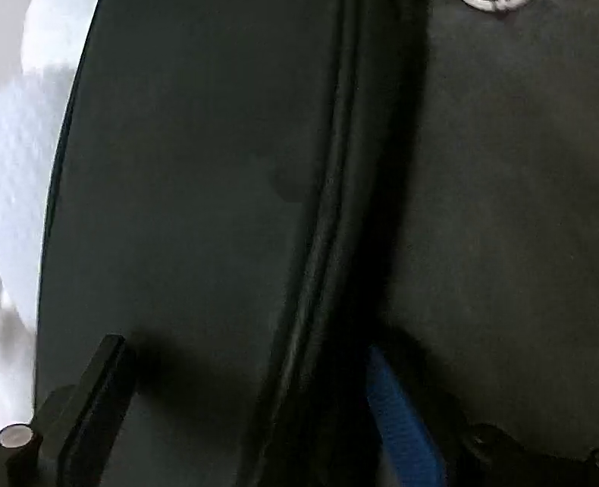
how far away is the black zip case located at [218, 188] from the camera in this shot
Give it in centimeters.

~11.4 cm

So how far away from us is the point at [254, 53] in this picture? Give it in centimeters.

~11.3 cm

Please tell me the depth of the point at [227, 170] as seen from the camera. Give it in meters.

~0.113 m

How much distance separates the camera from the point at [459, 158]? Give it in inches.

~3.8 in

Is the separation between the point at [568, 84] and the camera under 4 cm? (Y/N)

N

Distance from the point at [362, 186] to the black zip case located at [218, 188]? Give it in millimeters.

~36 mm

